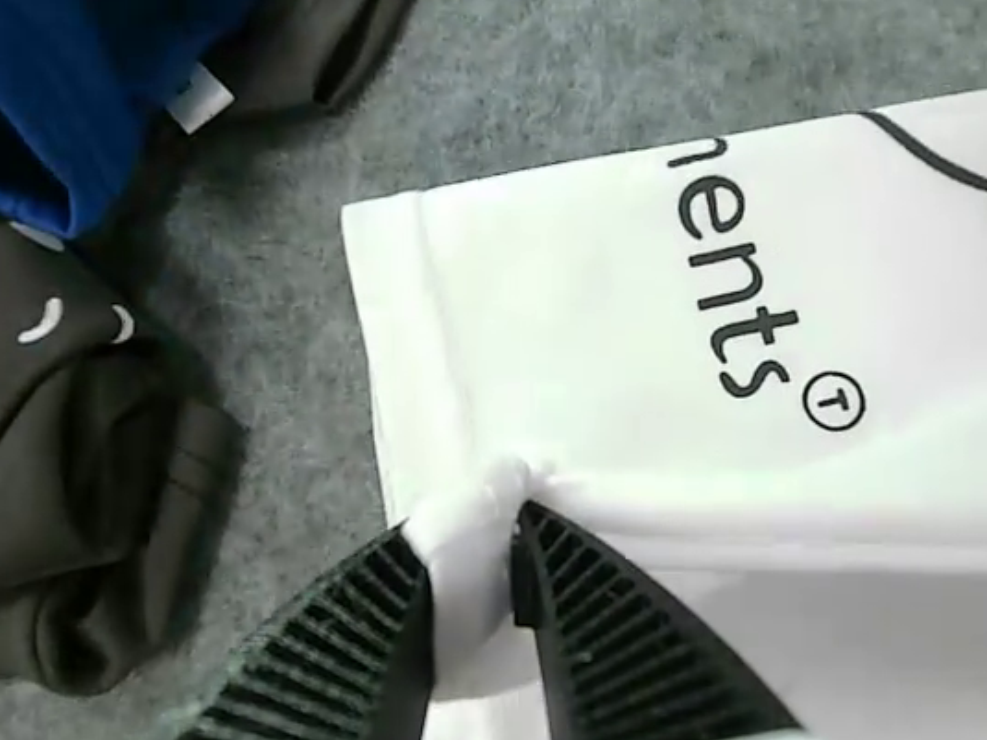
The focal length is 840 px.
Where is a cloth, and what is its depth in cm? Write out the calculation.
Position in the image: (87, 469)
Edges: (92, 275), (92, 691)
Size in pixels = 691 - 275 = 416 px
Real size ≈ 8.3 cm
Depth = focal length · real size / size in pixels = 840 · 8.3 / 416 = 16.8 cm
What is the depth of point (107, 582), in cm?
17.5
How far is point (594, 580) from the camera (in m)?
0.110
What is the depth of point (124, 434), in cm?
17.1
